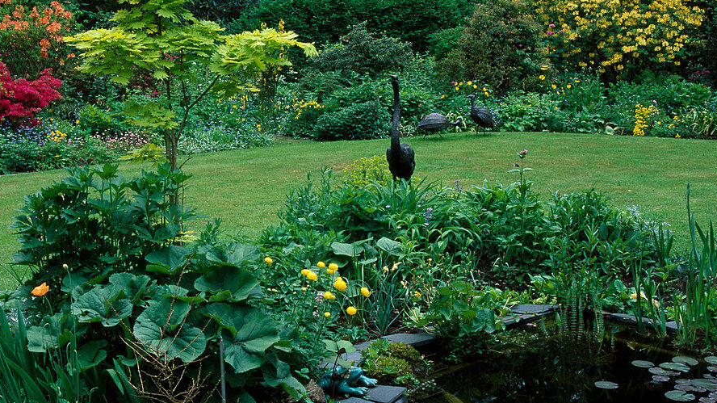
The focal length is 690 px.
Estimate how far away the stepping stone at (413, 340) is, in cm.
403.9
